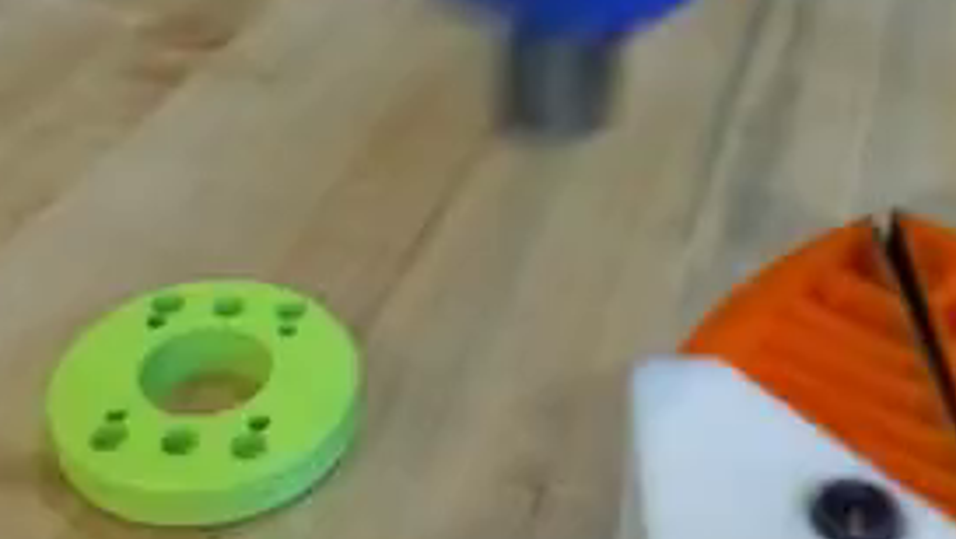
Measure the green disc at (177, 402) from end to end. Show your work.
Actual span ≈ 8.7 cm
Opposite edges: (47, 402), (355, 402)
Span in the image = 355 − 47 = 308 px
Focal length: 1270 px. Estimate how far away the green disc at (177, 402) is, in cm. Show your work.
Depth = focal length × actual span ÷ span in the image = 1270 × 8.7 ÷ 308 = 35.9 cm
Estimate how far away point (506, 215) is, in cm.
48.1
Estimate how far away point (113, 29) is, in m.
0.574
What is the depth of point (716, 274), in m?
0.461
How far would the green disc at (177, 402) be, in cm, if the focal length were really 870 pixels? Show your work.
Depth = focal length × actual span ÷ span in the image = 870 × 8.7 ÷ 308 = 24.6 cm
